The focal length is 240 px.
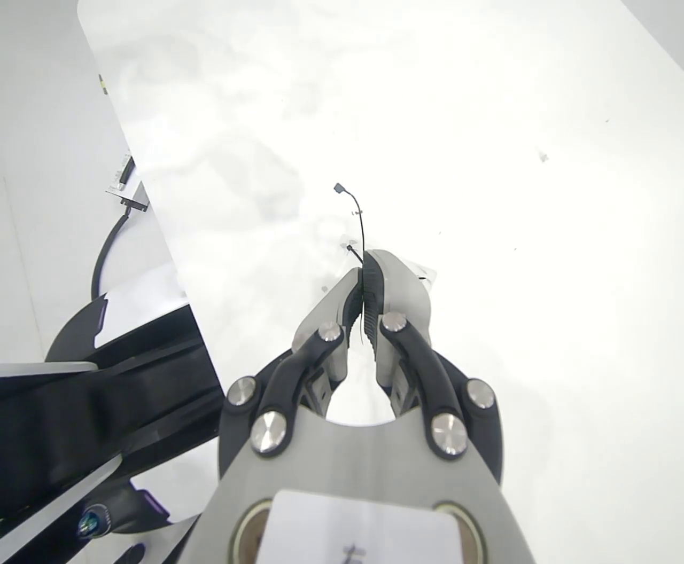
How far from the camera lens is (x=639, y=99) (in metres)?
0.26

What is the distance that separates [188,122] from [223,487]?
1.248 ft

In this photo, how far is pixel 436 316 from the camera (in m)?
0.24

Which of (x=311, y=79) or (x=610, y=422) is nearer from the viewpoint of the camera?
(x=610, y=422)

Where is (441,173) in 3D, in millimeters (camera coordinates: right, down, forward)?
(88, -101, 264)

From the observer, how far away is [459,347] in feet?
0.78

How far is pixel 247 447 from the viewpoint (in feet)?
0.18

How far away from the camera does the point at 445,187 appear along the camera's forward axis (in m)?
0.26

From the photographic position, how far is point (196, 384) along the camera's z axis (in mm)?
574

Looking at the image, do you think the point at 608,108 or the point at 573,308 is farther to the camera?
the point at 608,108

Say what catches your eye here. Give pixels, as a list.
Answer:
- thin black zip tie (363, 232)

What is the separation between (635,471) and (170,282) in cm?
83.7

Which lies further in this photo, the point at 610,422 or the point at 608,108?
the point at 608,108

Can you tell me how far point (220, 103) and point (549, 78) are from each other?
38.9 cm

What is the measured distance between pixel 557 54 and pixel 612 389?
0.36 meters

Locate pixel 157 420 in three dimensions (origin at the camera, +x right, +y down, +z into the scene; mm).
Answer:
(-448, 343, 521)

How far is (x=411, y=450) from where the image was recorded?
0.183 feet

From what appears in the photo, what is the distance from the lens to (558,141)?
10.20 inches
